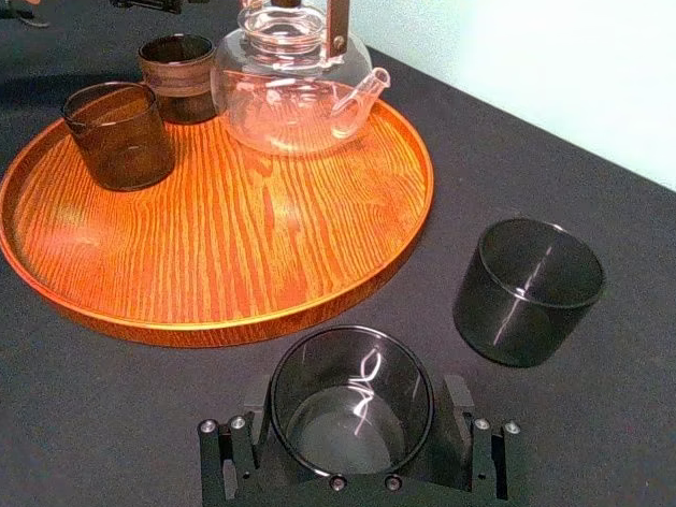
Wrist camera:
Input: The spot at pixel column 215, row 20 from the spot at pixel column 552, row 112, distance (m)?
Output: 0.477
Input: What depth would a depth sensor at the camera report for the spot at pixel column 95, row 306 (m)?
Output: 0.254
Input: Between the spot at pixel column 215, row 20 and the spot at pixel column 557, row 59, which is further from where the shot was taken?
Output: spot at pixel column 215, row 20
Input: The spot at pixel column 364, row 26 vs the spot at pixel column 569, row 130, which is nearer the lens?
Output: spot at pixel column 569, row 130
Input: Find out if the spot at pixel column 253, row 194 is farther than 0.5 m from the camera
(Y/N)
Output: N.
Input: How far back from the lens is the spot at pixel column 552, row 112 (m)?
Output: 0.412
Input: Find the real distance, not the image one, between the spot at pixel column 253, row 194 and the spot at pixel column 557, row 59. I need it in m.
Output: 0.305
